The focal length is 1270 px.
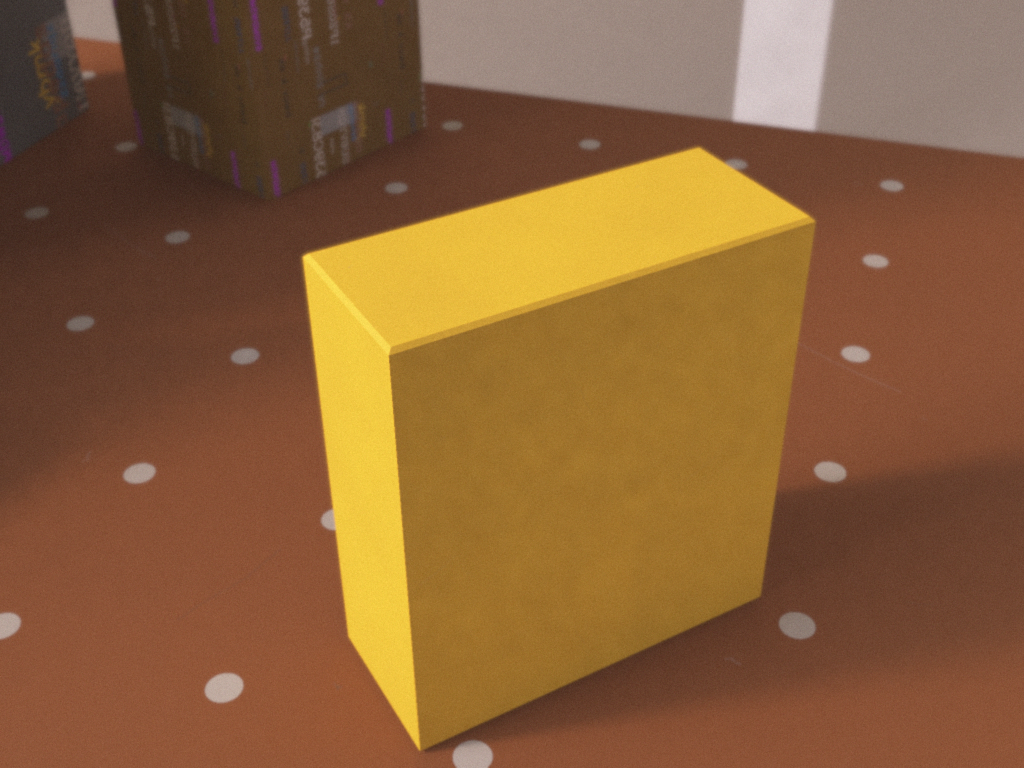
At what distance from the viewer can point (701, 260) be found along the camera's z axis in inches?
8.31

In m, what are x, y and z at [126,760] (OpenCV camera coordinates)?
(-0.073, 0.072, 0.241)

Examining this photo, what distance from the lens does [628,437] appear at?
22.5 cm

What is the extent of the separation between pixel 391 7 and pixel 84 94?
0.132 m

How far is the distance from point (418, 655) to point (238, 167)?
0.246 meters

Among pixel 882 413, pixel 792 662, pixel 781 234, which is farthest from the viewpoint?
pixel 882 413

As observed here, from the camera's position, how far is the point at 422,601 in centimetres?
22.0

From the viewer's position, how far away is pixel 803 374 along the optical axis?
342 mm

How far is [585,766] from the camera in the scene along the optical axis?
0.239 metres

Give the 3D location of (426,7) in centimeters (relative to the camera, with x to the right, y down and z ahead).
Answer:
(-18.8, -82.7, 278.6)

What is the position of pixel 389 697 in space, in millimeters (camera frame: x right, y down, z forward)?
(-24, 62, 250)

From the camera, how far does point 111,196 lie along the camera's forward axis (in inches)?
16.92

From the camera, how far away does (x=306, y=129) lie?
1.396 ft

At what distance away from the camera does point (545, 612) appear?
0.239 meters

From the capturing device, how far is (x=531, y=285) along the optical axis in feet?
0.664

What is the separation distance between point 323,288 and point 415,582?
5.2 cm

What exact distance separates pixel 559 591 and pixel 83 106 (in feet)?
1.096

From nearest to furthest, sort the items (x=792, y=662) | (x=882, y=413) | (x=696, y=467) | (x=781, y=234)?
(x=781, y=234) → (x=696, y=467) → (x=792, y=662) → (x=882, y=413)

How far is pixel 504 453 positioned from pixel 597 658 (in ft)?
0.212

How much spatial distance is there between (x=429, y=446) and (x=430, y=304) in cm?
2.3

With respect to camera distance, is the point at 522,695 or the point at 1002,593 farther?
the point at 1002,593

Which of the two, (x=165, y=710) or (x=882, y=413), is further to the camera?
(x=882, y=413)

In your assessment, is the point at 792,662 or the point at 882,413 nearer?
the point at 792,662
